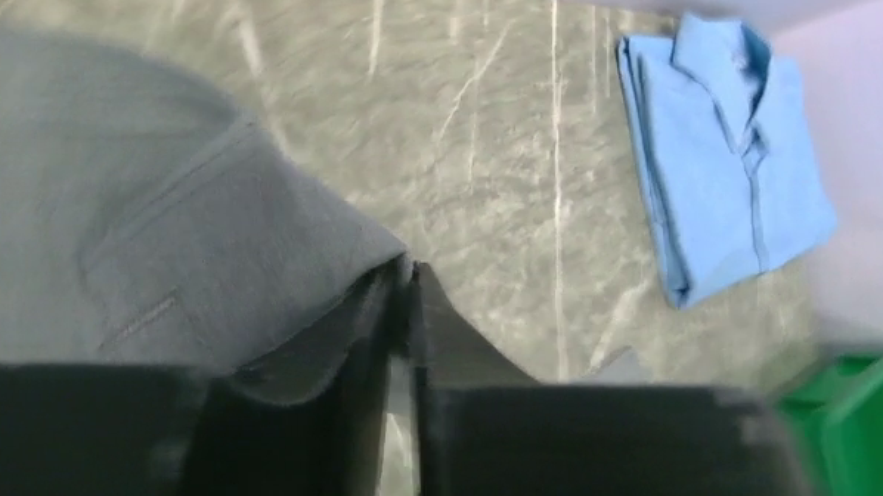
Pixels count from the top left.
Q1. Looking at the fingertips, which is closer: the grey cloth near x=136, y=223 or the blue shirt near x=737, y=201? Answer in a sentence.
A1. From the fingertips, the nearer of the grey cloth and the blue shirt is the grey cloth.

